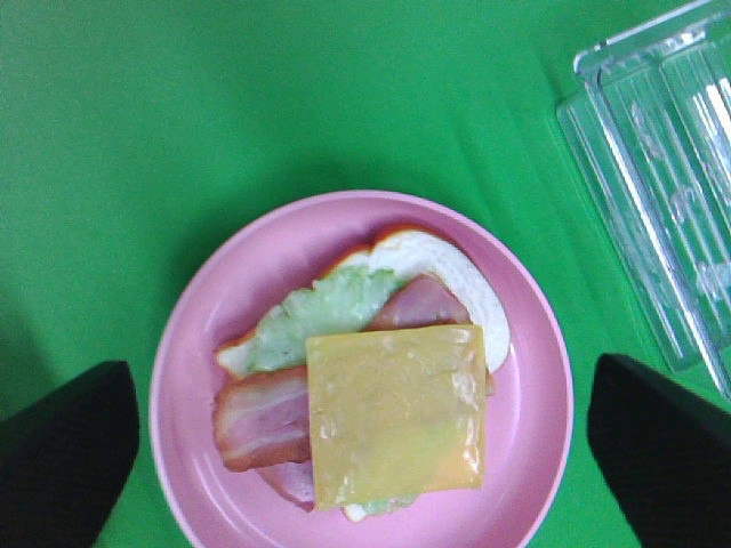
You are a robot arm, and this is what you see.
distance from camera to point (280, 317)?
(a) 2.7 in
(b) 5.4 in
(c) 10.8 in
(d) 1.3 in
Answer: (c) 10.8 in
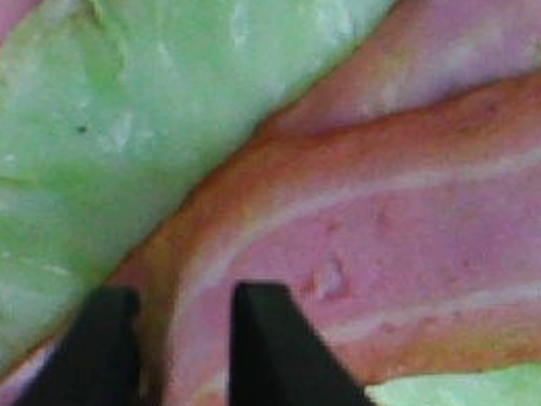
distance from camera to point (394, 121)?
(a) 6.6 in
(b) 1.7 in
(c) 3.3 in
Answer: (a) 6.6 in
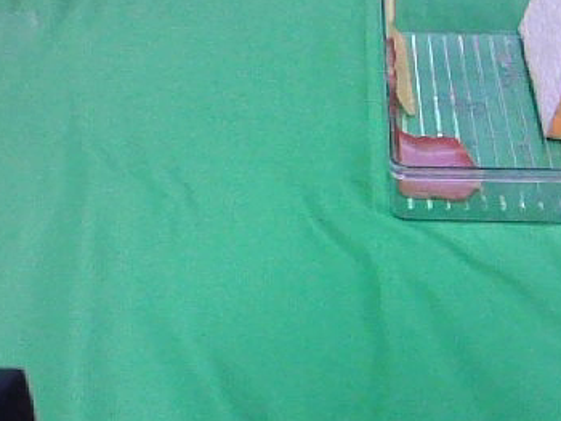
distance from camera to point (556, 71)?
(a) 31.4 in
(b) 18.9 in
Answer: (b) 18.9 in
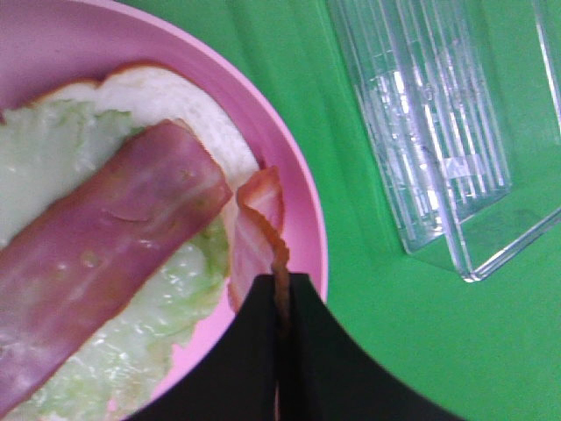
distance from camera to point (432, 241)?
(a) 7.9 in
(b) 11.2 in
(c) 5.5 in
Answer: (b) 11.2 in
